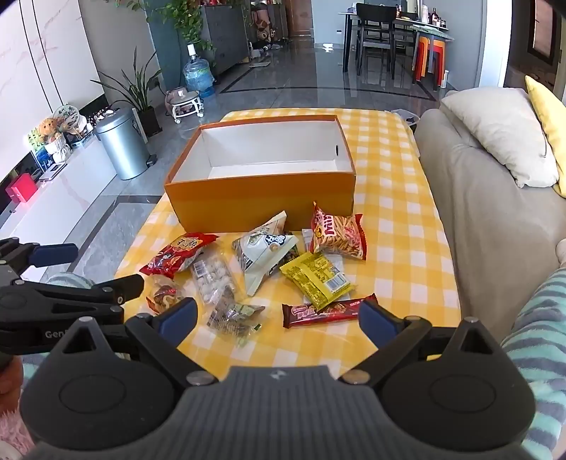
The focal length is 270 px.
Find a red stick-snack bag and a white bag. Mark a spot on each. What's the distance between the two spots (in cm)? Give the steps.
Red stick-snack bag: pixel (337, 232), depth: about 36.3 cm
White bag: pixel (262, 255), depth: about 35.3 cm
Offset across the image: about 10.8 cm
Depth offset = 36.3 - 35.3 = 1.0 cm
Distance = sqrt(offset across the image^2 + depth offset^2) = sqrt(10.8^2 + 1.0^2) = 10.8 cm
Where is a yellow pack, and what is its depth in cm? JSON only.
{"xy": [318, 280], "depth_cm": 34.8}
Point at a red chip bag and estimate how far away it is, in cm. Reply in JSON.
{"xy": [177, 253], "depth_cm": 39.4}
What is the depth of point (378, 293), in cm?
35.0
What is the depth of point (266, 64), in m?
3.036
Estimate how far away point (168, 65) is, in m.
2.051
